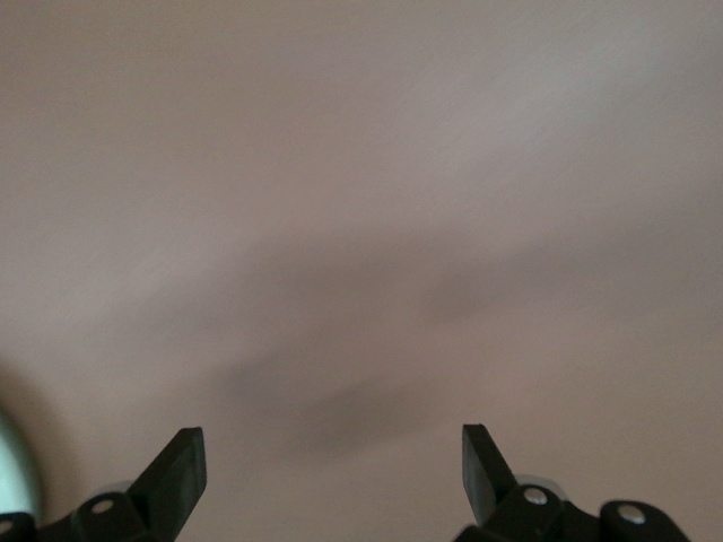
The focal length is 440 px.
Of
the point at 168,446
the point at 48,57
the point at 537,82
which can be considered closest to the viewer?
the point at 168,446

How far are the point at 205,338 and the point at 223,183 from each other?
3.87 inches

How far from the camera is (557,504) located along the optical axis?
101 millimetres

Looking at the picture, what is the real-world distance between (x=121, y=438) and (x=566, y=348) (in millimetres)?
297

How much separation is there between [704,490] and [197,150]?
36.8 cm

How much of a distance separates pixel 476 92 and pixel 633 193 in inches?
4.06

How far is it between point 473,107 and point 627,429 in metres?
0.212

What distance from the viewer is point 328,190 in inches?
10.02

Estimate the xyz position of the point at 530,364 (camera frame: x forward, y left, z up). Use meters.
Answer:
(0.261, -0.100, -0.055)

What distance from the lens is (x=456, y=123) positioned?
24.1 centimetres

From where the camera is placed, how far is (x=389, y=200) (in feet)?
0.827

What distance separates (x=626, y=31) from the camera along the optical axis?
0.225 meters

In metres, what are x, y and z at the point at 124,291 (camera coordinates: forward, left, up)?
(0.278, 0.153, -0.012)

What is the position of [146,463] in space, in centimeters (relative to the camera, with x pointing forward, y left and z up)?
(29.9, 15.0, -13.2)

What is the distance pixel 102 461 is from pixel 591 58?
0.396 metres

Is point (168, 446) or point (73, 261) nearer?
point (168, 446)

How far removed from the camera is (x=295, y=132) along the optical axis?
25.0 cm

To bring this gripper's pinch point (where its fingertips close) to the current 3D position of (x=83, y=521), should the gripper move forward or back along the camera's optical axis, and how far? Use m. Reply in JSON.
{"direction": "back", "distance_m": 0.066}

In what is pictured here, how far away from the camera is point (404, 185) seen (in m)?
0.250

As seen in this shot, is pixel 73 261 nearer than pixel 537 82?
No

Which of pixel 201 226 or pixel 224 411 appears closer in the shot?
pixel 201 226

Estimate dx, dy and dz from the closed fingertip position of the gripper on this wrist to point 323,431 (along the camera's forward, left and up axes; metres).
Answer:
(0.118, 0.015, -0.043)

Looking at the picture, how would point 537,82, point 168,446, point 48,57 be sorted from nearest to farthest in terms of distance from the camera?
point 168,446 < point 537,82 < point 48,57

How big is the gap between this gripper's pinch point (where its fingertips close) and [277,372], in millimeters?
122

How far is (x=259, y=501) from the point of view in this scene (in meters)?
0.295

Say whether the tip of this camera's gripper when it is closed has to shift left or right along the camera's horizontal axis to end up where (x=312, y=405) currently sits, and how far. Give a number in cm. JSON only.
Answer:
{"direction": "left", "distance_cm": 2.2}

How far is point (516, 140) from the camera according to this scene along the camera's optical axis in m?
0.240
